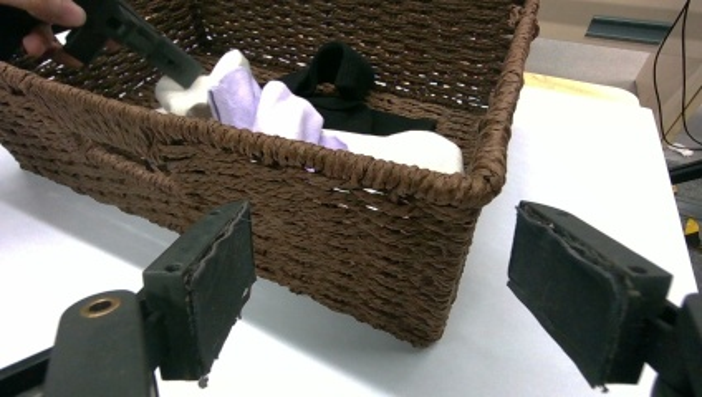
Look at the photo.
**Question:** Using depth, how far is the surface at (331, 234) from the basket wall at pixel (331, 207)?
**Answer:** 1.9 cm.

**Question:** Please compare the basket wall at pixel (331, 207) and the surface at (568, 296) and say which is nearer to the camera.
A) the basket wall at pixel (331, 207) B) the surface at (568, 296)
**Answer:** B) the surface at (568, 296)

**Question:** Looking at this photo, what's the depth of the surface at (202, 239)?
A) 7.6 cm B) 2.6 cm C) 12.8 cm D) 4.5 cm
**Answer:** A) 7.6 cm

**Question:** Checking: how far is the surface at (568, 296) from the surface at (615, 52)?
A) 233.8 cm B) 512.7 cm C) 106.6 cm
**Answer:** A) 233.8 cm

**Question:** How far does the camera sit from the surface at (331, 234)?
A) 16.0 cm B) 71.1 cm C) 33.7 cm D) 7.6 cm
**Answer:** A) 16.0 cm

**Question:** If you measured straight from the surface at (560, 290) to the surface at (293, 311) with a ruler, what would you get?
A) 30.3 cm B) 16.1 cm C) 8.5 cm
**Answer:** B) 16.1 cm

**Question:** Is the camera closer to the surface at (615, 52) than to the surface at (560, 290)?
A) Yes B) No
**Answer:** B) No

